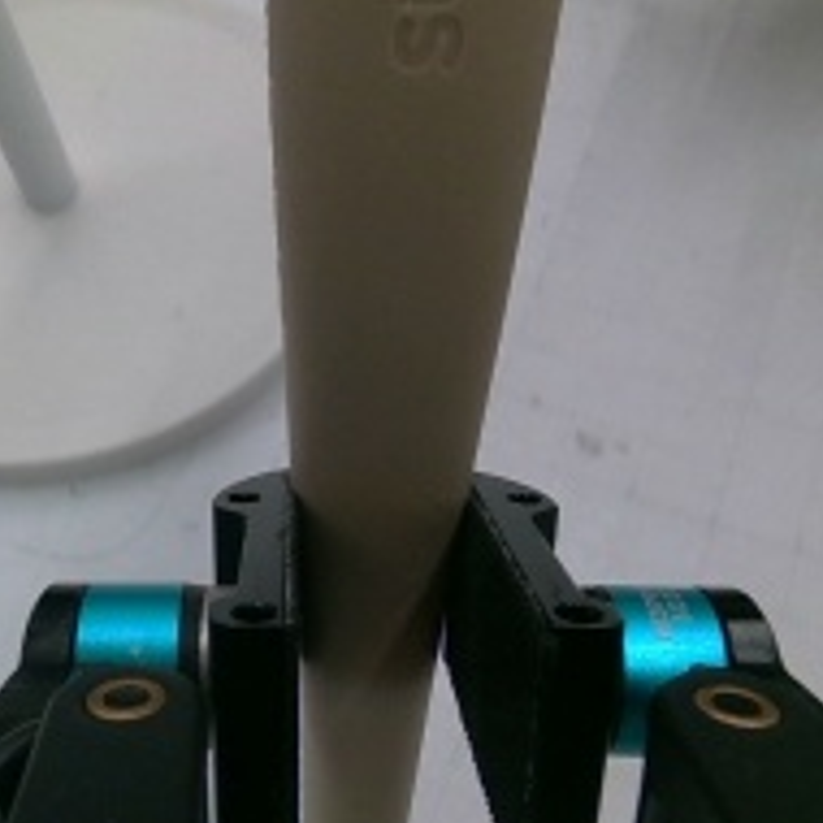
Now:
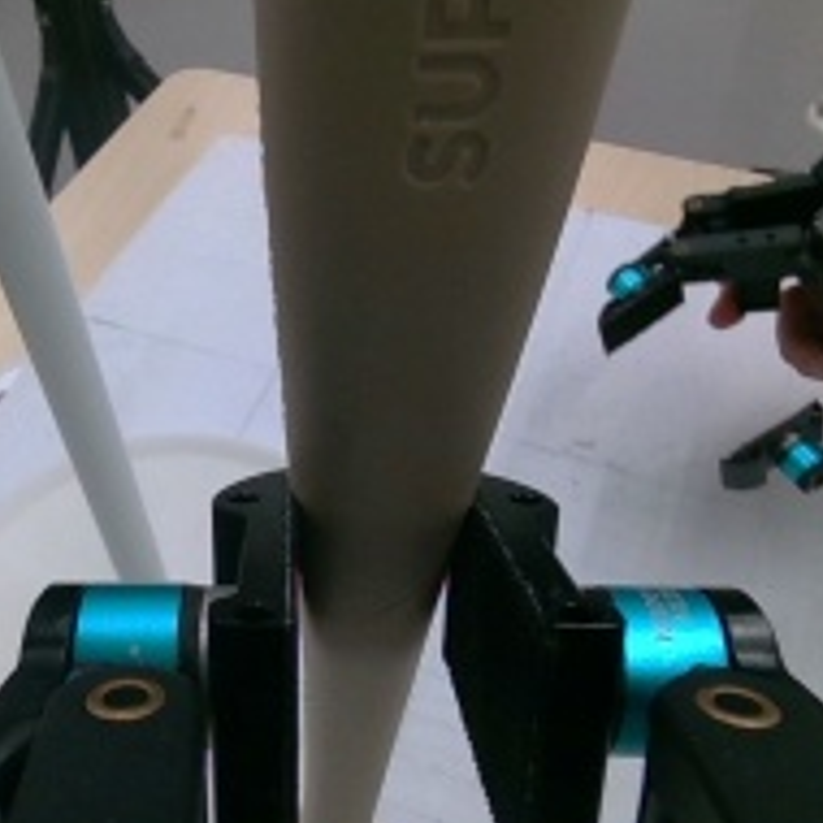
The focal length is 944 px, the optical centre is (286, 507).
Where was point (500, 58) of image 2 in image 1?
moved
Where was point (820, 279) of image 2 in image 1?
out of view
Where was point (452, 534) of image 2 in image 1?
on the gripper
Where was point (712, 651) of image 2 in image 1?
on the gripper
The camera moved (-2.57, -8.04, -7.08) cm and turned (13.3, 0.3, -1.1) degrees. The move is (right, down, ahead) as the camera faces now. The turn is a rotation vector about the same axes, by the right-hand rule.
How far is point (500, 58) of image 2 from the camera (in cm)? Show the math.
Same point in image 1: it moved, so can't triangulate
Depth by eye: about 5.3 cm
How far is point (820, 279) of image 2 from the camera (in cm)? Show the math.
Same point in image 1: out of view, so can't triangulate
Depth by eye: about 36.5 cm
